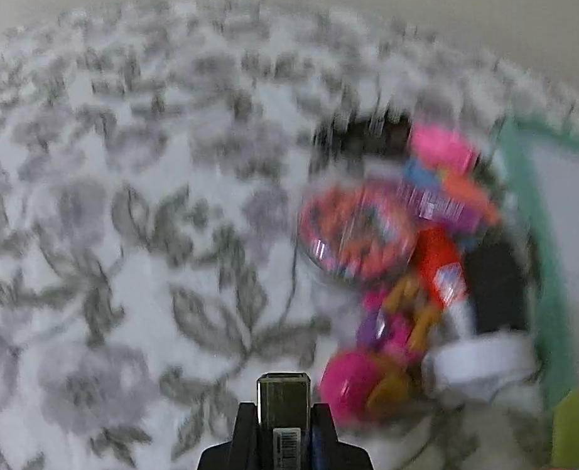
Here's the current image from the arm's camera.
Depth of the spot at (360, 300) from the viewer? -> 217 mm
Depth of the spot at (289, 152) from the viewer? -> 284 mm
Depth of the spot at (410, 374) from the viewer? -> 186 mm
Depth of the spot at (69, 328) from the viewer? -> 198 mm
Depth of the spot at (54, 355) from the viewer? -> 188 mm
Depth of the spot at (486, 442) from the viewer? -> 171 mm
